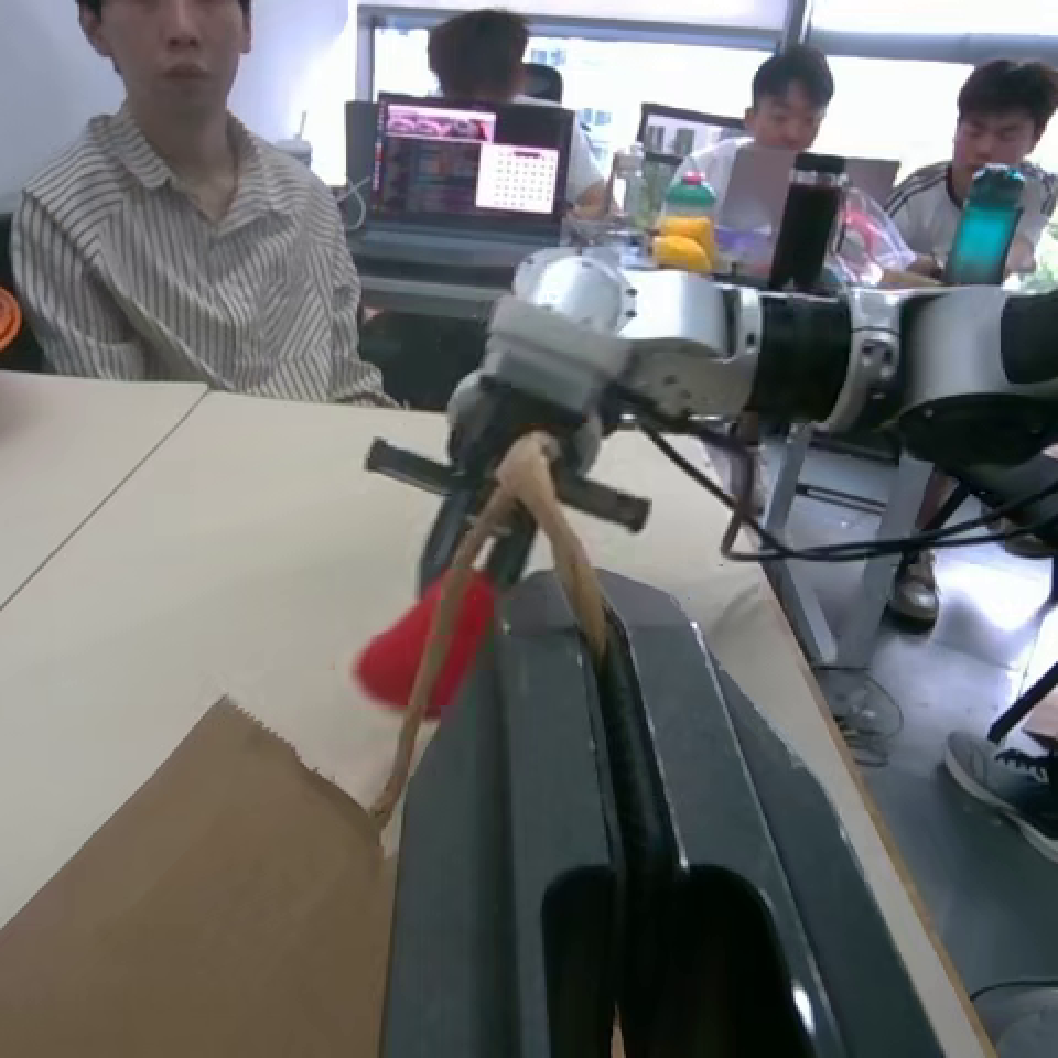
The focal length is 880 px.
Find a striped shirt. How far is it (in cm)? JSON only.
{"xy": [139, 287], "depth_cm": 90.1}
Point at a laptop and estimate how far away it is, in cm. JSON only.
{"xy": [468, 177], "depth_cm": 128.2}
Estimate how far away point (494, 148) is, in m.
1.268
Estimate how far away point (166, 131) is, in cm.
90.1
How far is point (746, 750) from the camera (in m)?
0.066
